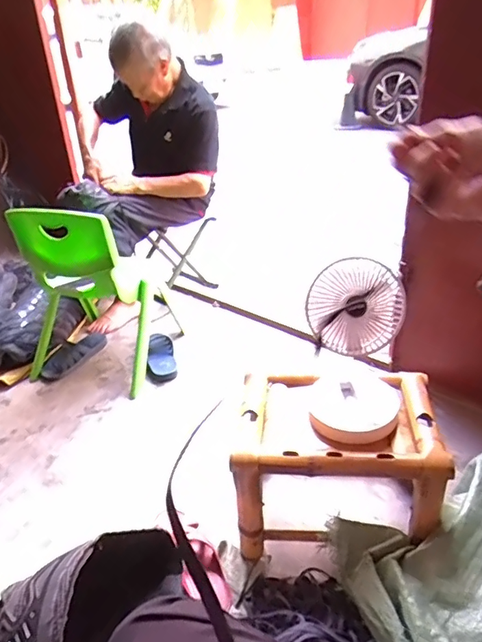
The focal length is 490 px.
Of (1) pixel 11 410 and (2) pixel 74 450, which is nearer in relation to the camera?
(2) pixel 74 450

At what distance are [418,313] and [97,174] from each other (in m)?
1.14

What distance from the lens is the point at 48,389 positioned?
1.44m

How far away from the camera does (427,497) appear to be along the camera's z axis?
801 mm

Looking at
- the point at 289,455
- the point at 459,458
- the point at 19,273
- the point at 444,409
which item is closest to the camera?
the point at 289,455

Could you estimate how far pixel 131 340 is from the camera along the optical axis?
168.8cm

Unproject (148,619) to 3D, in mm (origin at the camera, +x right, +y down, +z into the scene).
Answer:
(-76, 245, 401)

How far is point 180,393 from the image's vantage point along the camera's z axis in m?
1.41

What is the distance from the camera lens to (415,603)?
730 mm

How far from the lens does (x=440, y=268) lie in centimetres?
115.7

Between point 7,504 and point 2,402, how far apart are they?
40.4 cm

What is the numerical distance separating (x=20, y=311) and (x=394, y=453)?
130.8cm

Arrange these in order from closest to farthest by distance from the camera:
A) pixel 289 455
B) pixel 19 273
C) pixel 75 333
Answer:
pixel 289 455 → pixel 75 333 → pixel 19 273

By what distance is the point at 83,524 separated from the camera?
40.20 inches

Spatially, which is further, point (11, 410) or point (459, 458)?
point (11, 410)

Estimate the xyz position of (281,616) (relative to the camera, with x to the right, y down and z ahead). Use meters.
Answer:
(0.064, 0.466, 0.768)

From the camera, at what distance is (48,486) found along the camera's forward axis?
1.13 m

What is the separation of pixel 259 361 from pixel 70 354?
0.61m

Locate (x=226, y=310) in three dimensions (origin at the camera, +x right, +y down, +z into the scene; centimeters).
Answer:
(-5.4, -3.9, 180.1)

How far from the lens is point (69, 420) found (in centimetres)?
133.8

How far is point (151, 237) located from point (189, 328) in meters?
0.57

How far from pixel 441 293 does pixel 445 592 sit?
0.72 m

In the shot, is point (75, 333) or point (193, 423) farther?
point (75, 333)
